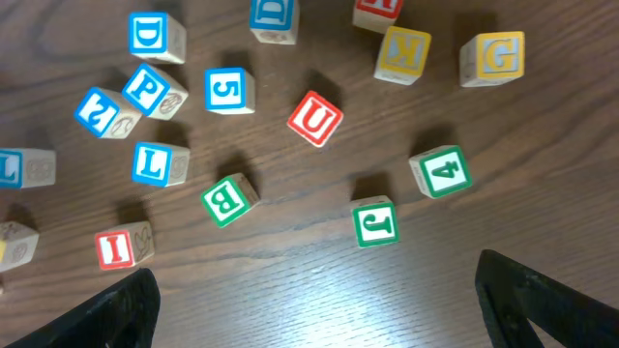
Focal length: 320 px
### To check whether a tray fits between them, you run a ruler from the blue-lettered cube located at (160,159) toward the red-lettered cube located at (316,117). Which way in the picture does it point, right or left?
right

### In the image, which direction should the red-lettered cube located at (316,117) be nudged to increase its distance from the blue-lettered cube located at (160,159), right or left?
right

### To crop the red-lettered cube located at (316,117) out of the photo while keeping the yellow-faced cube located at (493,52), which edge should you trim from: bottom or top?
bottom

### Scanning this photo from bottom to top, which do you reach first, the yellow-faced cube located at (493,52) or the blue-lettered cube located at (160,159)?
the blue-lettered cube

